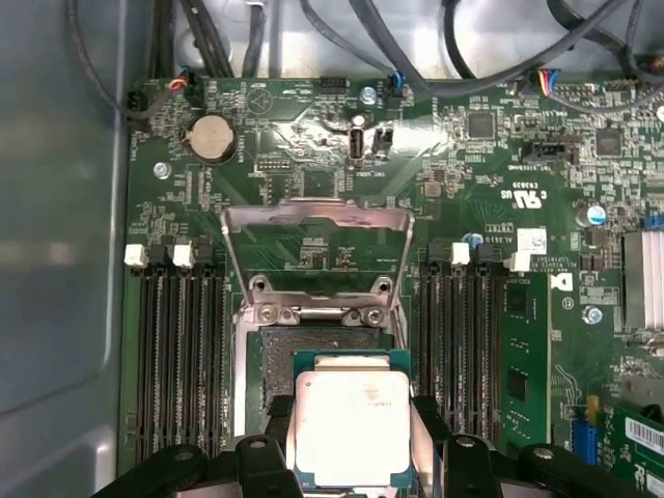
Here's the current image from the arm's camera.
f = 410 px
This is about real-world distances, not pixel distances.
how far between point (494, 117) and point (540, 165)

3.0 cm

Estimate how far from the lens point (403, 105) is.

18.9 cm

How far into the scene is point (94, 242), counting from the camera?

16.9 cm

